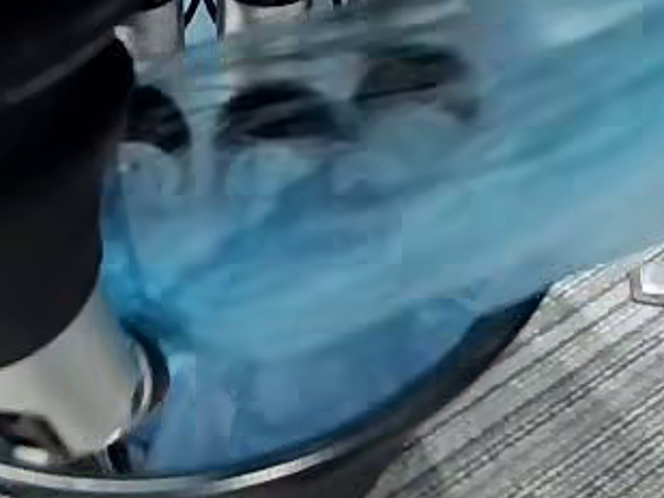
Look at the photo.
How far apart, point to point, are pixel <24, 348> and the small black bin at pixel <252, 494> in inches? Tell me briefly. Estimated: 3.9 inches.
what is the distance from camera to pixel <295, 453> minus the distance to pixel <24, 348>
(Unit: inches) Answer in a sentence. I'd say 3.2 inches.
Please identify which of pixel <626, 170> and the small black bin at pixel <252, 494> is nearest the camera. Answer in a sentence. I'd say pixel <626, 170>.
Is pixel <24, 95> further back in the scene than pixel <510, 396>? No
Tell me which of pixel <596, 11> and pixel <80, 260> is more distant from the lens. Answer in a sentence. Pixel <596, 11> is more distant.
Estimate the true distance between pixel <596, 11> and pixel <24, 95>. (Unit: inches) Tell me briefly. Looks like 3.9 inches.
